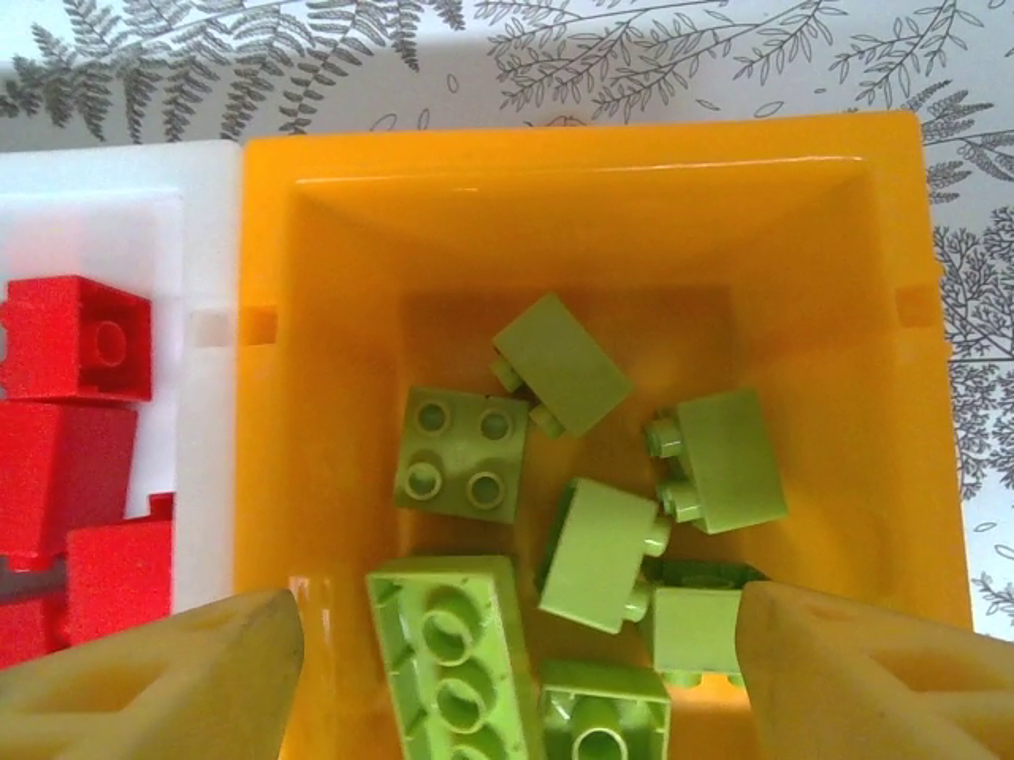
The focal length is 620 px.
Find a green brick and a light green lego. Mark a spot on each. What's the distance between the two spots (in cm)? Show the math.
Green brick: at (463, 439), depth ≈ 15.7 cm
Light green lego: at (446, 610), depth ≈ 13.1 cm
Gap in the image plane ≈ 3.4 cm
Depth gap = 15.7 − 13.1 = 2.6 cm
Straight-line distance = √(gap in the image plane² + depth gap²) = √(3.4² + 2.6²) = 4.3 cm
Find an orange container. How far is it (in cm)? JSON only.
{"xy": [754, 254], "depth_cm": 13.9}
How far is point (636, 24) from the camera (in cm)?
19.1
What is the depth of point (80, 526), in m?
0.163
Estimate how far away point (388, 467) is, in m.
0.161
